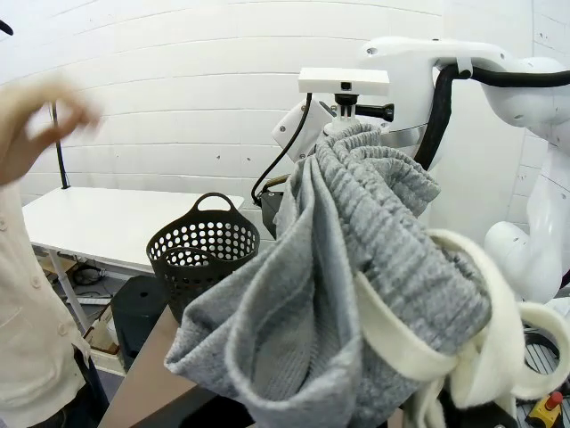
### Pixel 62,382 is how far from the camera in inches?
16.5 in.

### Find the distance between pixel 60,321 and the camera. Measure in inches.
17.5 in.

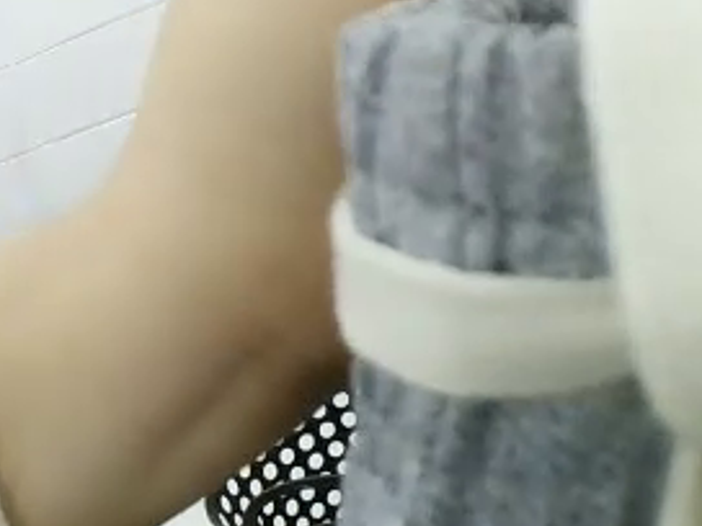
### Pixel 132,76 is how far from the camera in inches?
72.4 in.

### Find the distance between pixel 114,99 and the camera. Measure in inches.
73.5 in.

